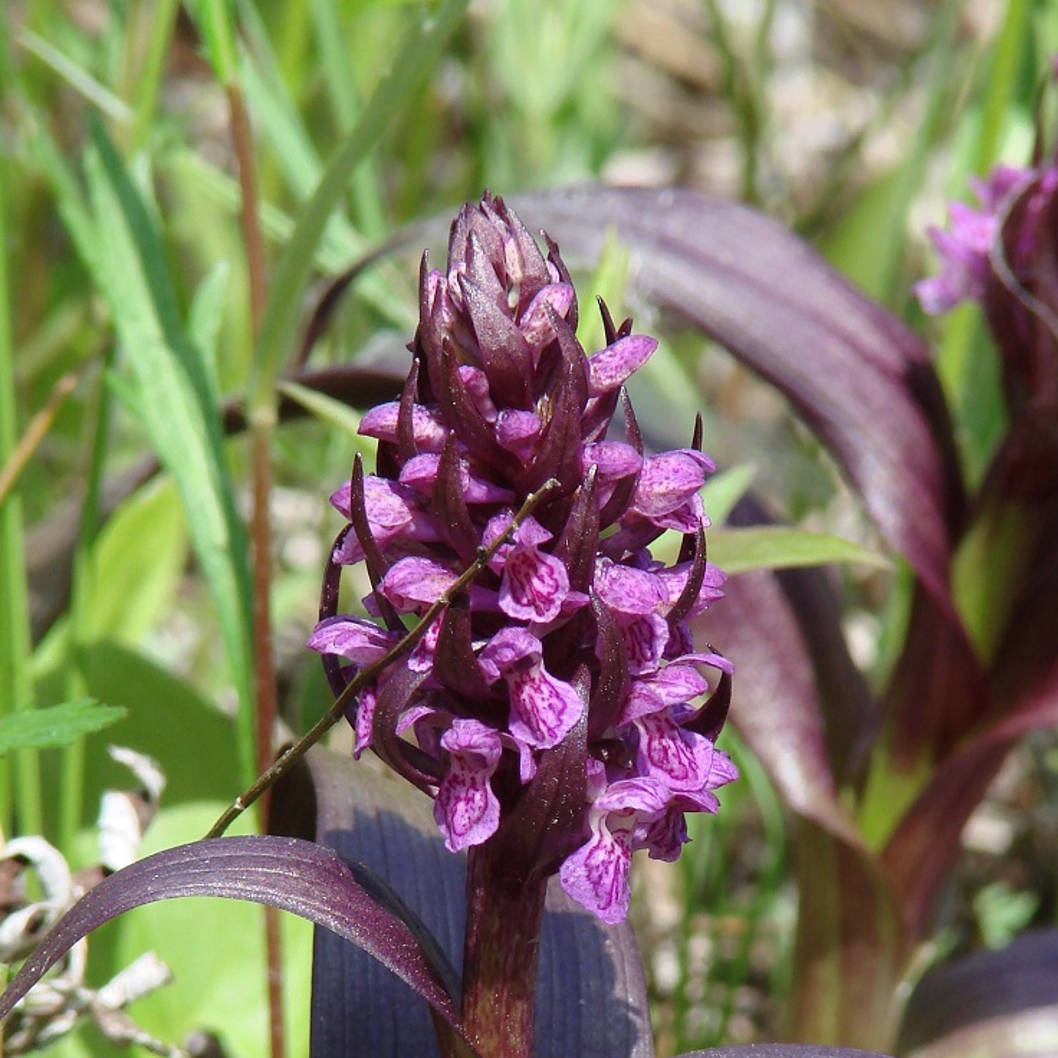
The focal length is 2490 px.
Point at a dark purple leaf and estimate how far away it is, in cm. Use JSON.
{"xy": [243, 881], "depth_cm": 19.8}
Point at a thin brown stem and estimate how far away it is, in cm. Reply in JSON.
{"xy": [262, 651], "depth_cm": 26.5}
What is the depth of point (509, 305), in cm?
19.7
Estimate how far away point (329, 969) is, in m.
0.232
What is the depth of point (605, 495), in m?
0.198
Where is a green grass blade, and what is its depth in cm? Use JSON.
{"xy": [173, 394], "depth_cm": 27.6}
